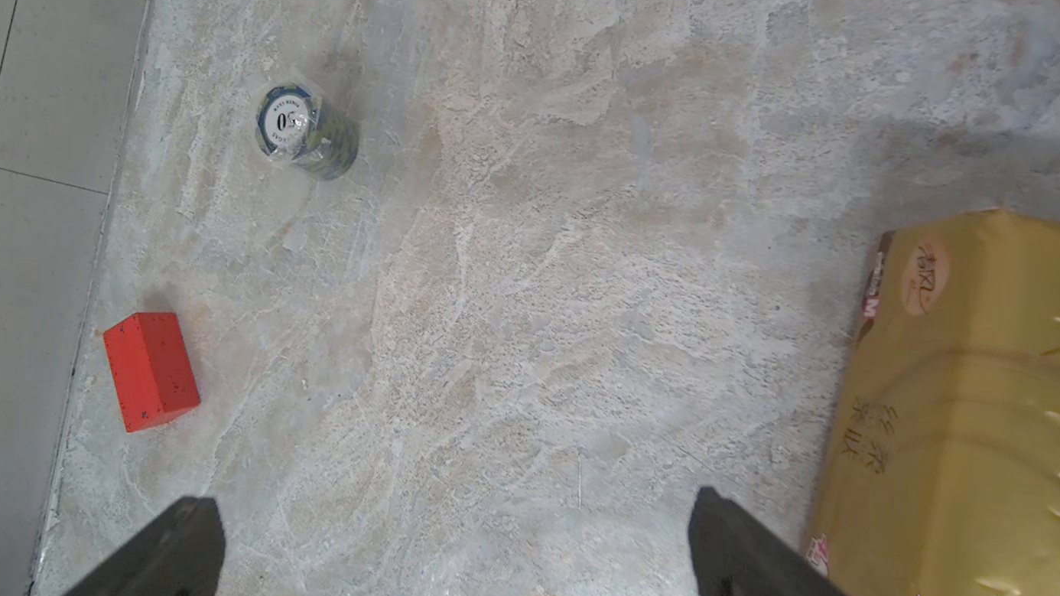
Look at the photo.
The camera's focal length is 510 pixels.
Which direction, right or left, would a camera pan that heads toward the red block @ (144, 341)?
left
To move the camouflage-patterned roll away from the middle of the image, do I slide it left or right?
left
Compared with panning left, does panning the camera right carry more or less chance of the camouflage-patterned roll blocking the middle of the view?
less
